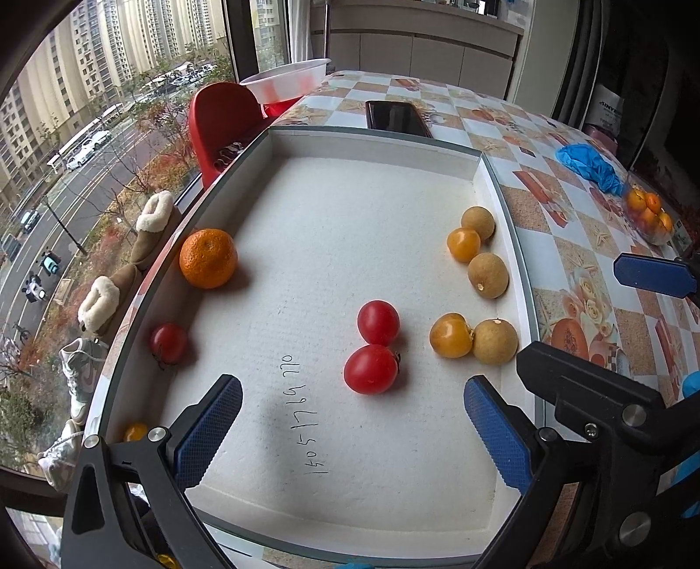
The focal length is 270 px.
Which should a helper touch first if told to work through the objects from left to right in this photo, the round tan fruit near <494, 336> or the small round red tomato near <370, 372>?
The small round red tomato.
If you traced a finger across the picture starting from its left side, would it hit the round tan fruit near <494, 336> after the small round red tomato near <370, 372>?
Yes.
